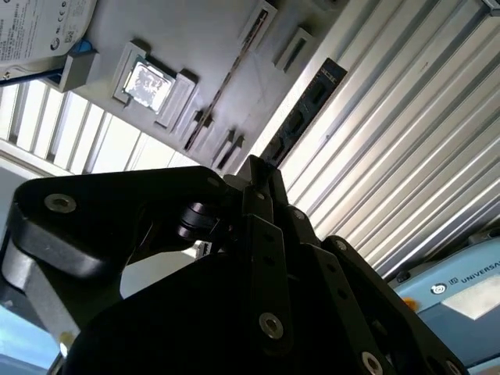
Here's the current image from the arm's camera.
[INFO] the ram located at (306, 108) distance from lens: 13.8 cm
